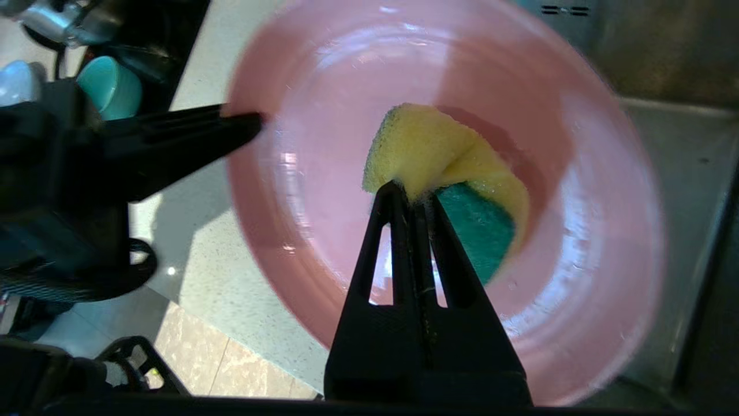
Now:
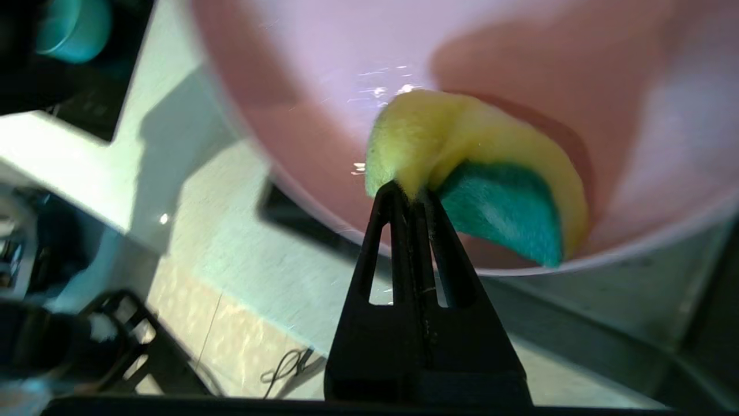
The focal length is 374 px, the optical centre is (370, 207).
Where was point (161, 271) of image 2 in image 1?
[168, 322]
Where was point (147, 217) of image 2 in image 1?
[160, 269]
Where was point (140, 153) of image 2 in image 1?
[159, 209]
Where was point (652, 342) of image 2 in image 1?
[645, 383]
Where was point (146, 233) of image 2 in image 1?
[159, 284]
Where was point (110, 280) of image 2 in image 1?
[116, 333]
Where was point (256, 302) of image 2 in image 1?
[263, 345]
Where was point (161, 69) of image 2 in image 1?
hidden
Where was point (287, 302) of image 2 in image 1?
[291, 346]
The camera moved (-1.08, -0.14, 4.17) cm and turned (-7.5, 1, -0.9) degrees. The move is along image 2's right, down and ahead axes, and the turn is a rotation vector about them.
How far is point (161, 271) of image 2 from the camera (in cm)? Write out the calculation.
Match in image 1: (168, 322)
Lens distortion: small
Corrected for the turn = (168, 322) rotated by (7.5, -1, 0.9) degrees = (164, 268)
Shift in x = 164 - 161 = 3 px, too small to triangulate
Depth ≈ 172.8 cm
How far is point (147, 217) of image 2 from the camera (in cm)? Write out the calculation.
Match in image 1: (160, 269)
Lens distortion: small
Corrected for the turn = (160, 269) rotated by (7.5, -1, 0.9) degrees = (153, 217)
Shift in x = 153 - 147 = 6 px, too small to triangulate
Depth ≈ 50.5 cm
